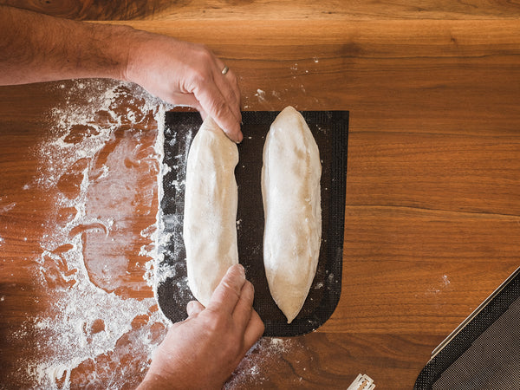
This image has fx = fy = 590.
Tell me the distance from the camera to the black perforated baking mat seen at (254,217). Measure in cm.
80.8
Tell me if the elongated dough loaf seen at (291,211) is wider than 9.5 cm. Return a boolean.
false
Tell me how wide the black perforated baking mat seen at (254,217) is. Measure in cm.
24.6
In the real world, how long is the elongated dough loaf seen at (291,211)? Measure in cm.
28.1
